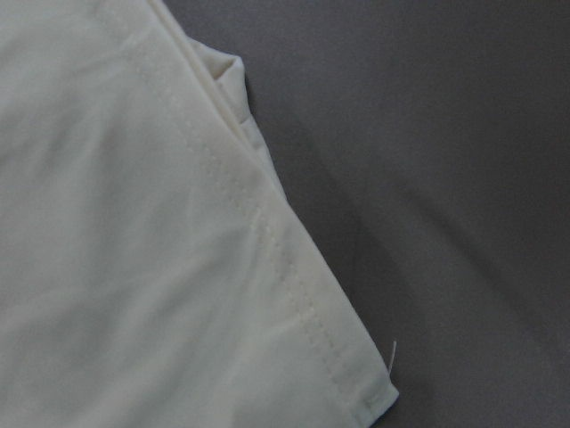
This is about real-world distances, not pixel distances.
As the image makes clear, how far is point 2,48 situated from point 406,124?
14.9cm

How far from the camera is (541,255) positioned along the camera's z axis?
0.151m

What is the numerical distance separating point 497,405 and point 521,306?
37 mm

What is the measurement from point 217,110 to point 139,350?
0.298 feet

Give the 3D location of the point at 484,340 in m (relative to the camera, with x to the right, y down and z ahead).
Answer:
(0.073, 0.047, 0.150)

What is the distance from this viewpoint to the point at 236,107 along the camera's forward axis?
152 mm

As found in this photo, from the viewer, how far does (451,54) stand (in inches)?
6.00

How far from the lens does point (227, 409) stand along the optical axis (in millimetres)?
142

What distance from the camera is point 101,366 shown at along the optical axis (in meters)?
0.145

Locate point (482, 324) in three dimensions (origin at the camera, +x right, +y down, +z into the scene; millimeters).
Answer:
(72, 41, 150)

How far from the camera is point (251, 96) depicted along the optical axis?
0.153 metres

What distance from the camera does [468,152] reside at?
6.01 inches

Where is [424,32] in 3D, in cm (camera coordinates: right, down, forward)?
(5.1, -6.7, 15.2)

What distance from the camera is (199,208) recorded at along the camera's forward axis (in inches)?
5.84

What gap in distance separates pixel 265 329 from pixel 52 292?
0.251 ft

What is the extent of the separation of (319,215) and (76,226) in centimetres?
8.7

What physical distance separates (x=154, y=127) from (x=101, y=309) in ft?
0.222

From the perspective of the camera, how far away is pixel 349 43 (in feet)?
0.502
